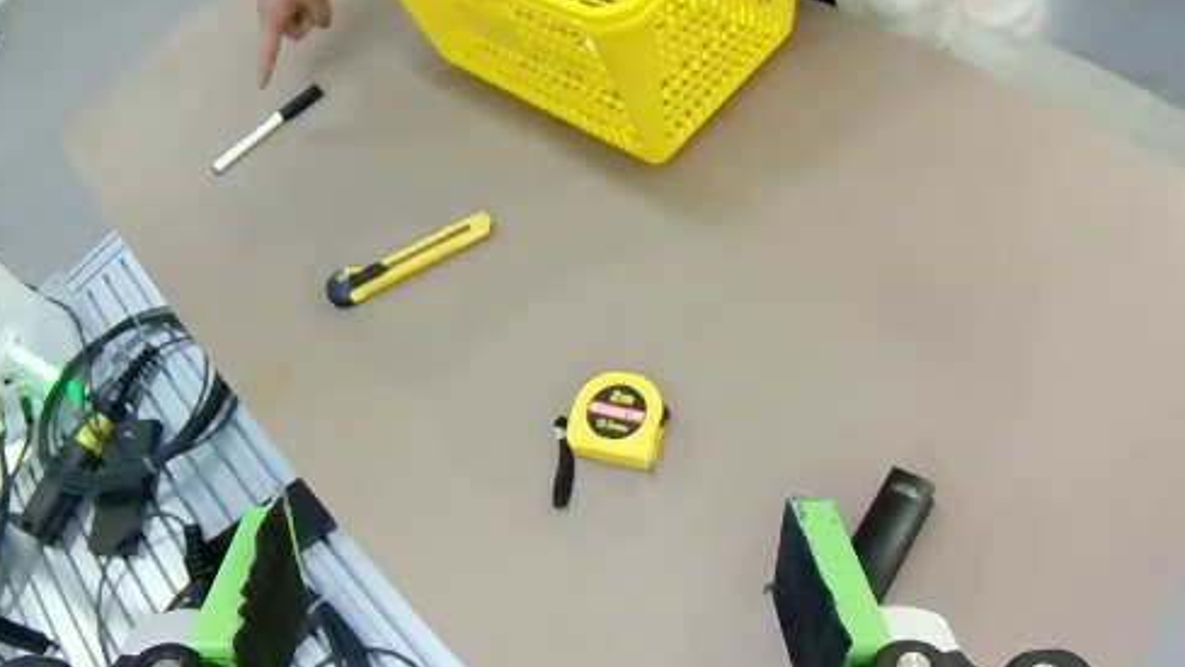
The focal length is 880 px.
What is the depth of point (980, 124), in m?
0.618
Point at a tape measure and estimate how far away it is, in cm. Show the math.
Position in the image: (616, 418)
Endpoints: (561, 450), (666, 403)
Span in pixels = √((666 − 561)² + (450 − 403)²) = 115 px
Actual span ≈ 7.3 cm
Depth = focal length × actual span / span in pixels = 880 × 7.3 / 115 = 55.9 cm
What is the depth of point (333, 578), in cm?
71.0
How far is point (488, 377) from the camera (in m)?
0.618
